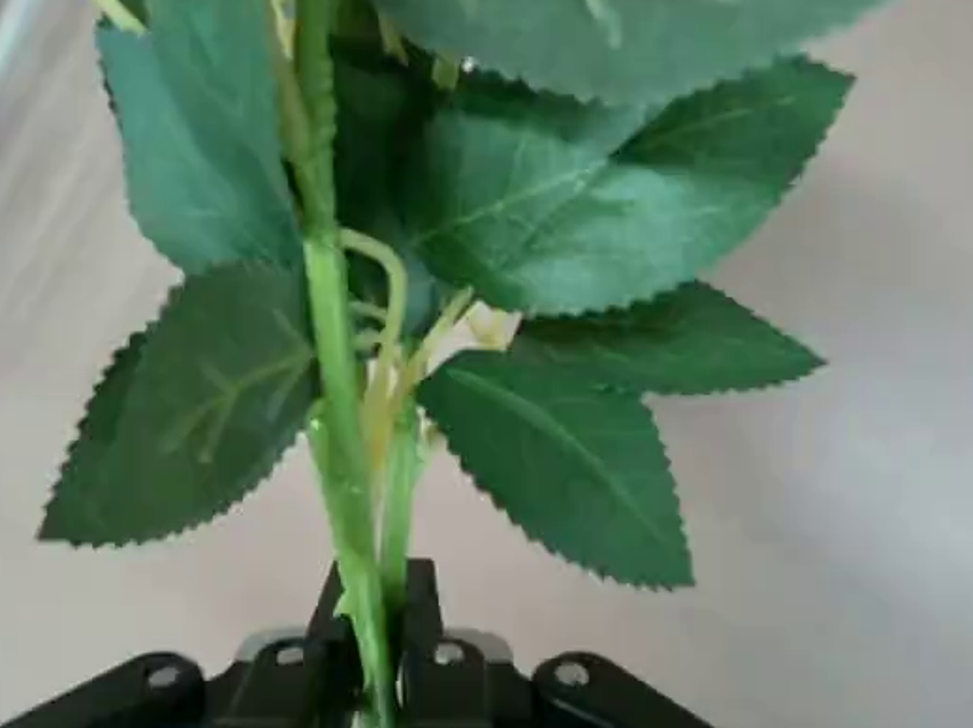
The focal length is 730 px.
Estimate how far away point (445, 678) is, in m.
0.103
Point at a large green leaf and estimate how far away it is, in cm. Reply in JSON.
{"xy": [526, 209], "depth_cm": 10.4}
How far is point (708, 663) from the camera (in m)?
0.384
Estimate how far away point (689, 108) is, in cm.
10.0
